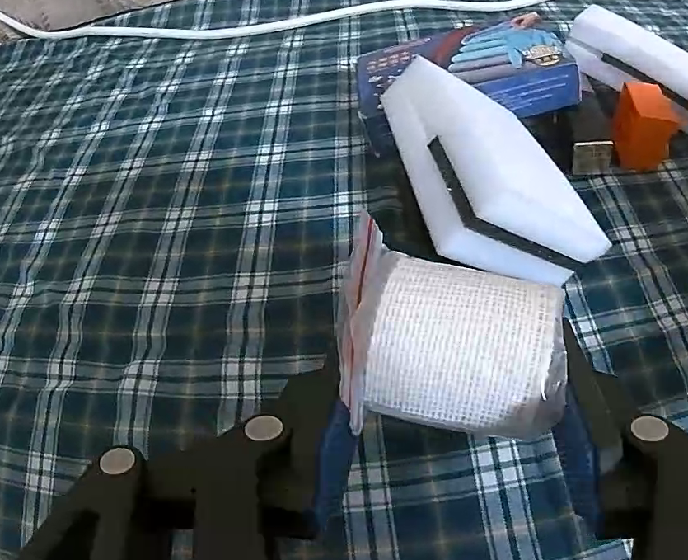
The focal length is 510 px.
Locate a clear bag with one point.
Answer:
(461, 360)

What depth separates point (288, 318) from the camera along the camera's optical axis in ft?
0.56

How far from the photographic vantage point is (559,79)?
0.18 meters

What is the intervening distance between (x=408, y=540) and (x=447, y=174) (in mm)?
97

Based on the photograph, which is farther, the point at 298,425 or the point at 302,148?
the point at 302,148

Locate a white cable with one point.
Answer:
(329,16)

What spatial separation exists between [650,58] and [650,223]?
0.08 metres

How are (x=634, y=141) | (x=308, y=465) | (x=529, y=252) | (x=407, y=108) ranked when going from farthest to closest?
(x=634, y=141) → (x=407, y=108) → (x=529, y=252) → (x=308, y=465)

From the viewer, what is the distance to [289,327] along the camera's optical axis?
168mm

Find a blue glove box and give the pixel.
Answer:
(485, 71)

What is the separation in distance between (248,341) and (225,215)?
0.200ft

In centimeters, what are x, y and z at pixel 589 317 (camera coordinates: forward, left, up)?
(15.2, -8.0, -1.4)

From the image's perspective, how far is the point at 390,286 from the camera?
4.18 inches

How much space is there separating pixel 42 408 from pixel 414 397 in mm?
142

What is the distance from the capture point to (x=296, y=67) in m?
0.27

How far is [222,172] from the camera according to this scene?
0.22 meters

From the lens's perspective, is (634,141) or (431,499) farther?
(634,141)

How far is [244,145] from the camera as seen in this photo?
0.753 ft

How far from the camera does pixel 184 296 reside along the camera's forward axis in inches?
7.15

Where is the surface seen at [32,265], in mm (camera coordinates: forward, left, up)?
(202, 145, 0)
